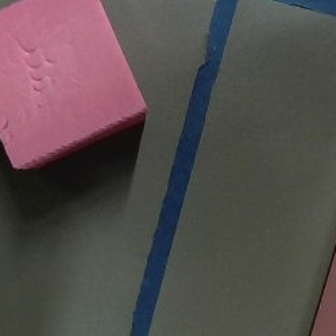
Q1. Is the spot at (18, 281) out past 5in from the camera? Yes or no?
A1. Yes

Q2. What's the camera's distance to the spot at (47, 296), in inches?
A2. It's 11.7in away.

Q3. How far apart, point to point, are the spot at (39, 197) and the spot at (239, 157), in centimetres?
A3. The distance is about 9.8cm.

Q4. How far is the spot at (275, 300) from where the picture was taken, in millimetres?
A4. Roughly 304mm from the viewpoint.

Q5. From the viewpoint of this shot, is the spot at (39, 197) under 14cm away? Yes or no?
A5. No

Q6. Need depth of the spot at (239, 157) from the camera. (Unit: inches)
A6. 11.8in.

